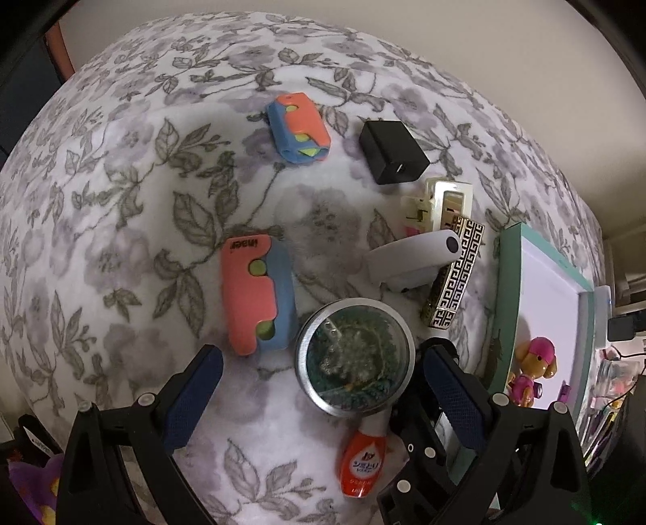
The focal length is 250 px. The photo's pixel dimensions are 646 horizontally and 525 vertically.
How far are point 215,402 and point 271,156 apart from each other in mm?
186

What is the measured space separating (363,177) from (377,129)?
4.3 centimetres

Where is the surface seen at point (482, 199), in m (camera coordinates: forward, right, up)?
(0.208, 0.165, 0.080)

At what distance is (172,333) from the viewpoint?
5.58 inches

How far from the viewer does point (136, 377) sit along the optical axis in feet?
0.425

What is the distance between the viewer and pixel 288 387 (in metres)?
0.148

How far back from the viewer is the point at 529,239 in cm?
18.7

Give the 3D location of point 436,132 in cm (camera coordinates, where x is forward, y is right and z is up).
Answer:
(21.6, 12.5, 15.8)

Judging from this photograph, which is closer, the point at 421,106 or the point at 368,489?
the point at 368,489

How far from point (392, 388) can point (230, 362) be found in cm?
10.1

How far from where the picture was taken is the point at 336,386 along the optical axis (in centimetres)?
12.8

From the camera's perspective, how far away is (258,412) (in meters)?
0.142

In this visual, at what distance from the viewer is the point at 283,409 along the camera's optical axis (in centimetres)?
14.5

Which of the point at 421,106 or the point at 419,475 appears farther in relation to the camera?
the point at 421,106

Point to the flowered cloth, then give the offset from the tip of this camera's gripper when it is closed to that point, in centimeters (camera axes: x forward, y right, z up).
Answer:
(121, 226), offset (1.7, -16.0, 7.5)

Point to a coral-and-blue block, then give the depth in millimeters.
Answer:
(256, 295), 138 millimeters

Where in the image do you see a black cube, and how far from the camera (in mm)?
(392,152), 164 mm

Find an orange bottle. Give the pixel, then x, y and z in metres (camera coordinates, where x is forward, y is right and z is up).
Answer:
(361,465), at (0.127, 0.026, -0.123)

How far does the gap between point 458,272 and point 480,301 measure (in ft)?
0.206

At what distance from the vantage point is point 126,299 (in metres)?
0.139

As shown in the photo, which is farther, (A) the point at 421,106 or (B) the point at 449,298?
(A) the point at 421,106

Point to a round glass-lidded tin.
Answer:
(355, 358)
